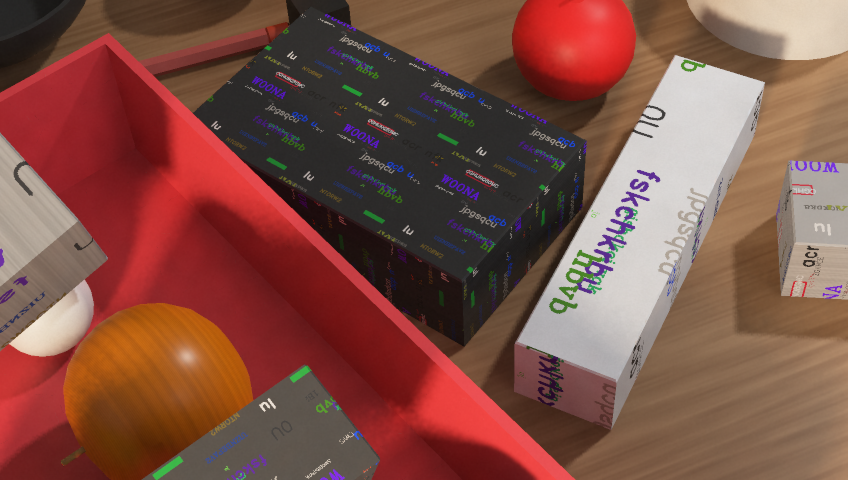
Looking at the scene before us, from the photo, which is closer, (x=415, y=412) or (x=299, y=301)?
(x=415, y=412)

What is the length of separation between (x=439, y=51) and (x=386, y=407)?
22.4 centimetres

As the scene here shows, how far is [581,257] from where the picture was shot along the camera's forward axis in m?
0.63

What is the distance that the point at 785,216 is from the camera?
0.66 m

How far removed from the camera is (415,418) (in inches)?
23.98

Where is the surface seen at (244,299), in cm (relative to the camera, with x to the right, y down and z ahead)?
(-8.3, 2.7, 66.7)

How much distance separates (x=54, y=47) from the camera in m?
0.78

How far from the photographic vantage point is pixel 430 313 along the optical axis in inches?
25.44

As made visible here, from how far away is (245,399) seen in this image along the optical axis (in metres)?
0.58

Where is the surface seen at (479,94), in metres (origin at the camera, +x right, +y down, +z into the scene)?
(0.026, -0.068, 0.678)

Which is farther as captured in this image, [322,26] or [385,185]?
[322,26]

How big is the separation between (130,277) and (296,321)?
84 mm

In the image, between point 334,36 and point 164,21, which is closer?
point 334,36

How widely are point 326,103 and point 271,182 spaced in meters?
0.05

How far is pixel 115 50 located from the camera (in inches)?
26.36

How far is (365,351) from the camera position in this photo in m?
0.61

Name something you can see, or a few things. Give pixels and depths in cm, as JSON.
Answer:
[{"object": "box", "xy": [637, 243], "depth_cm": 63.2}]

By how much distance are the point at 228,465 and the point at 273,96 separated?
26.9 centimetres
